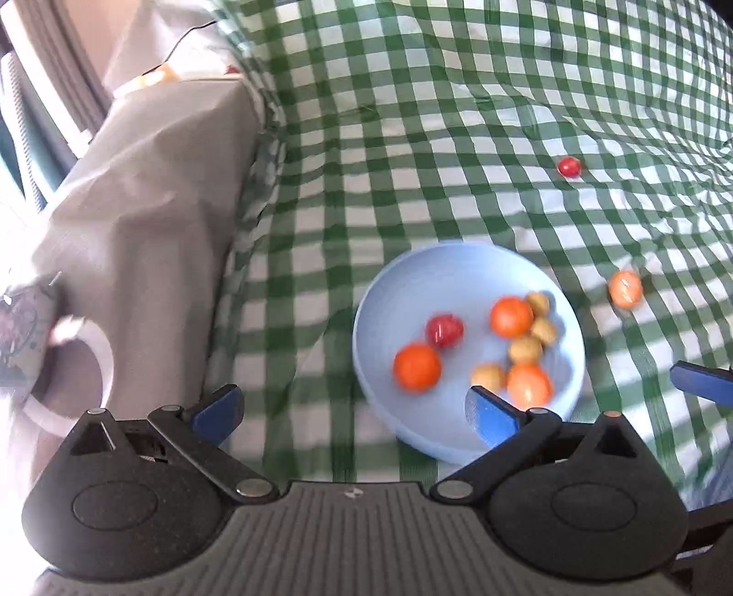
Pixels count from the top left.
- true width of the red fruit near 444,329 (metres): 0.031
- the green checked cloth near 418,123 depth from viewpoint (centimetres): 44.5
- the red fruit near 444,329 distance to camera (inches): 10.4
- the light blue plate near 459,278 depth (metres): 0.309
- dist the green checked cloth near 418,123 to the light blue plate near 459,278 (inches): 10.9
